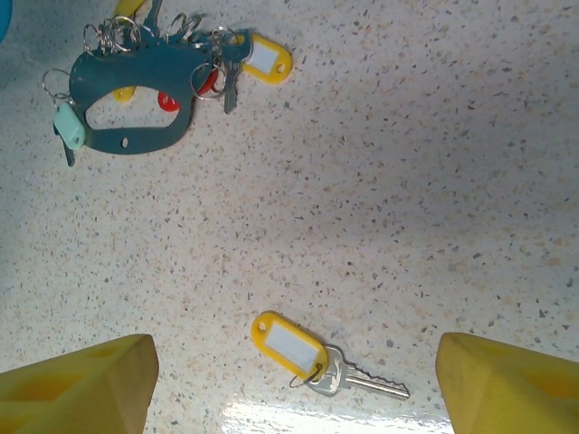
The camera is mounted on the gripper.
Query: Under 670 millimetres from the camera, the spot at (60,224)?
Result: yes
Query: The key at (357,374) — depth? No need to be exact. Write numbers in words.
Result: one hundred seventy-eight millimetres
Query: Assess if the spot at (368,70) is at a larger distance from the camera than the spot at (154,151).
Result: no
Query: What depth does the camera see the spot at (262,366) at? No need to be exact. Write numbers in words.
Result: two hundred one millimetres
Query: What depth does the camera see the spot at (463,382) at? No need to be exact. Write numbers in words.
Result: eighty millimetres
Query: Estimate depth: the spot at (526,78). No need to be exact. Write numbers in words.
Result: one hundred sixty-one millimetres
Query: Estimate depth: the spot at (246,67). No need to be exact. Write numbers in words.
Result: two hundred twenty-three millimetres
